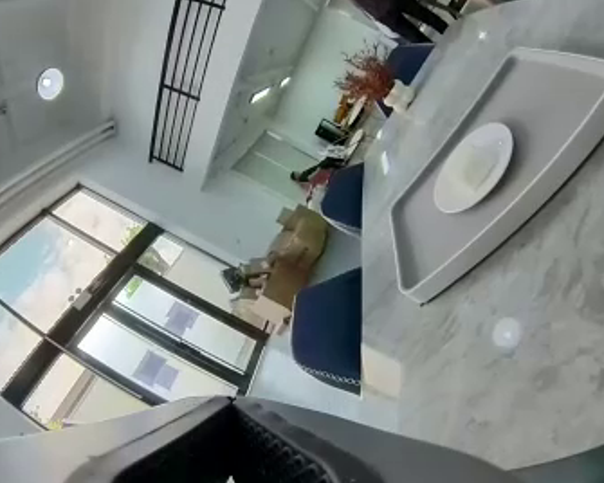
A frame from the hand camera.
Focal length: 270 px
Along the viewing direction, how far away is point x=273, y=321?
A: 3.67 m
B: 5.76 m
A

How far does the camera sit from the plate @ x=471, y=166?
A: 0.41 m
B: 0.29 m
A

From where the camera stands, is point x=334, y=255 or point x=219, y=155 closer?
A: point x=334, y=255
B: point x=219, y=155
A

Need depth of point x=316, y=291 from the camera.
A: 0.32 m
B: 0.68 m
B

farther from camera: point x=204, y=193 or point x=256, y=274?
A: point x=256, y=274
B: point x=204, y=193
B

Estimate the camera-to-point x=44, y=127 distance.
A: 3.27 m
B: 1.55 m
A

